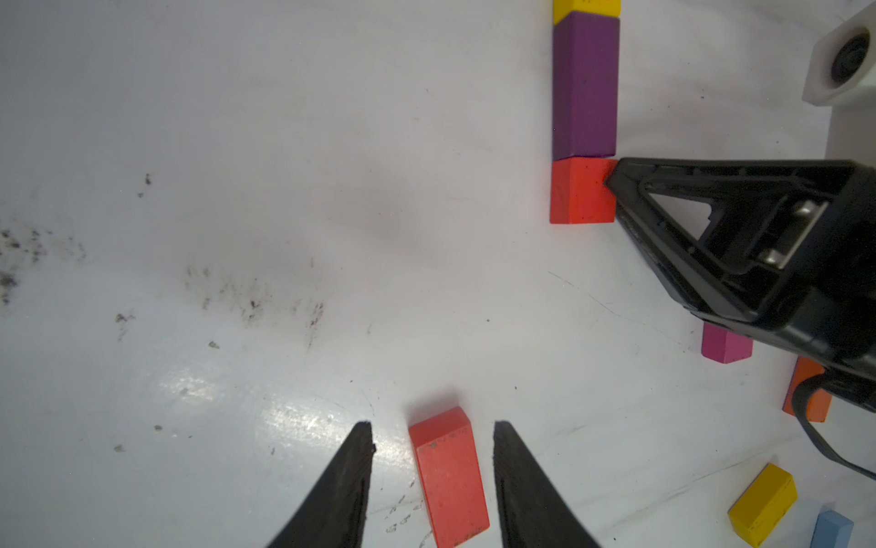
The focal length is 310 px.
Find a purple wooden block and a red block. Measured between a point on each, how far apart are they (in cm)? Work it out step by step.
Purple wooden block: at (585, 33), depth ≈ 14.0 cm
Red block: at (442, 436), depth ≈ 14.5 cm
Gap in the image plane ≈ 18.7 cm
Depth gap = 14.5 − 14.0 = 0.5 cm
Total distance = √(gap in the image plane² + depth gap²) = √(18.7² + 0.5²) = 18.7 cm
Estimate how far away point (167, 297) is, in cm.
11.7
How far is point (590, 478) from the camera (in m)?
0.199
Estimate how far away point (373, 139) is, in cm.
13.2
